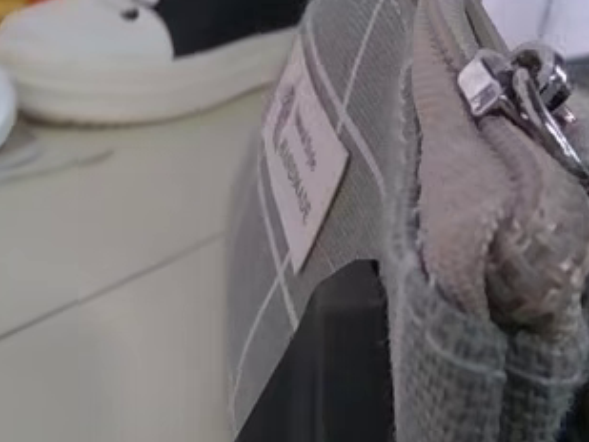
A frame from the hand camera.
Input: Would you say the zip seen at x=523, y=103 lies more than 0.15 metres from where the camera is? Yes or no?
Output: no
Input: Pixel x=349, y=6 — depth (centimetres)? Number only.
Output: 15
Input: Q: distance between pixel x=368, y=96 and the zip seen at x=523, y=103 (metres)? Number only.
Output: 0.05
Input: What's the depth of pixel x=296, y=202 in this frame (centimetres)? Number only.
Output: 14
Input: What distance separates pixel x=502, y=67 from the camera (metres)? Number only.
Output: 0.08
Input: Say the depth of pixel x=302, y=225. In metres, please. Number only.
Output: 0.14
